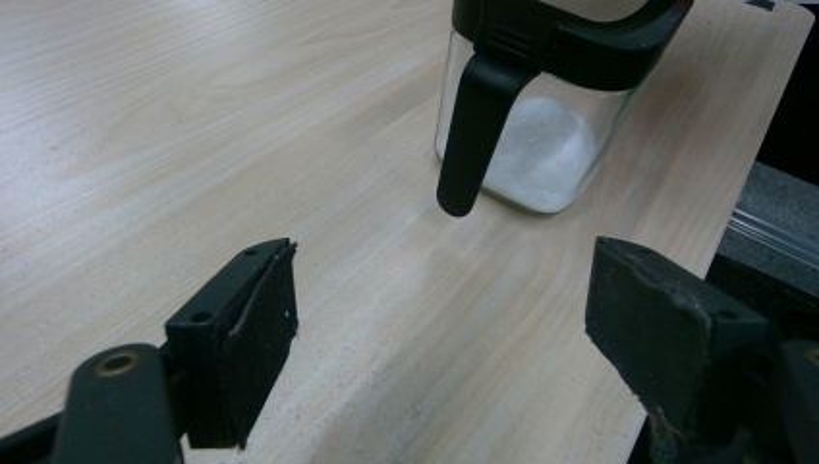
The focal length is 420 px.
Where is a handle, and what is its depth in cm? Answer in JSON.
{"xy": [495, 80], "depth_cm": 12.7}
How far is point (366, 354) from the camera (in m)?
0.147
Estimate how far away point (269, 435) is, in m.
0.129
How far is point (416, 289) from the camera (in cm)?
16.5
